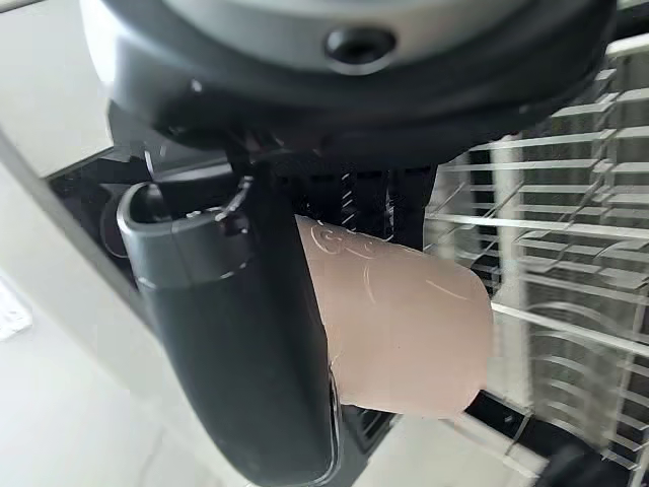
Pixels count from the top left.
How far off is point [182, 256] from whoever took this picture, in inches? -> 2.1in
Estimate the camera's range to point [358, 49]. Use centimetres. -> 4.3cm
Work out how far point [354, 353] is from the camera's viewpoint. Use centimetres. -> 10.4cm
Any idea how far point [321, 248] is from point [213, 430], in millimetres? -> 60mm
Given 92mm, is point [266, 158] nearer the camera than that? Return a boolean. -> True
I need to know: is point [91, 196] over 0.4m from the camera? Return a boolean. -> False
